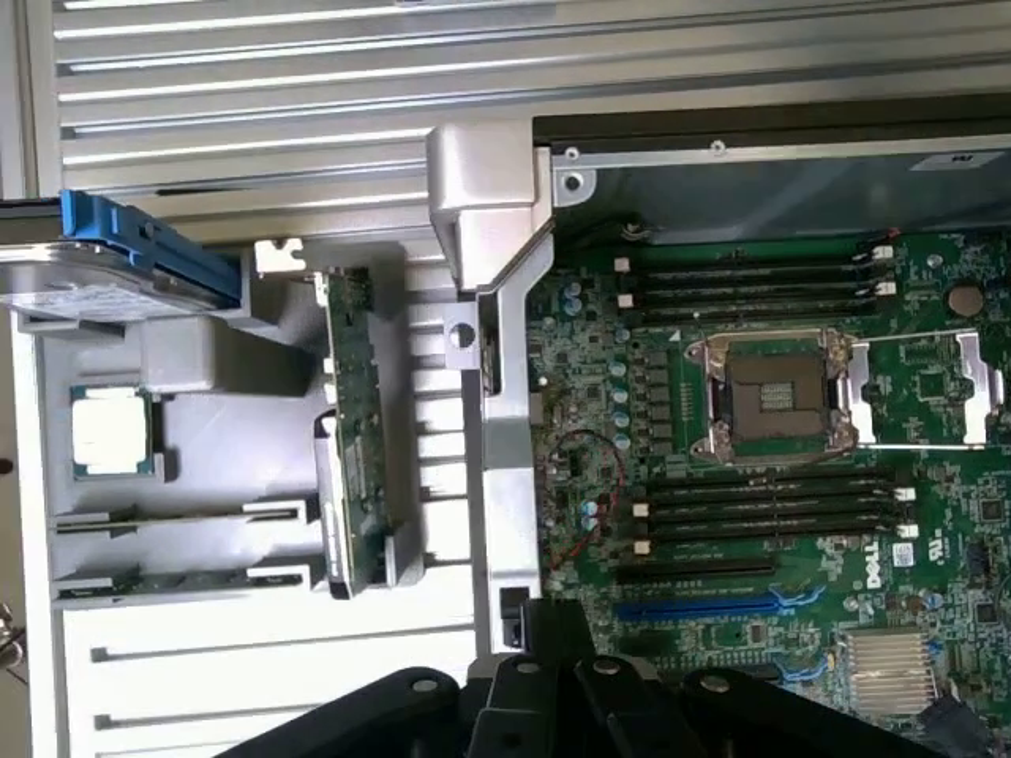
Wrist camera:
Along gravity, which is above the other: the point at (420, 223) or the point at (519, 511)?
It's the point at (519, 511).
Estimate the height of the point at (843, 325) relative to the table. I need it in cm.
Its height is 1.6 centimetres.
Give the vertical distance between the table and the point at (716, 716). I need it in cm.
It's 28.3 centimetres up.
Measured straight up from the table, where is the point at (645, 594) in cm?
It's 1.6 centimetres up.
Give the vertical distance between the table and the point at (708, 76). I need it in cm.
Its height is 0.0 centimetres.
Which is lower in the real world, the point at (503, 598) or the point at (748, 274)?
It's the point at (748, 274).
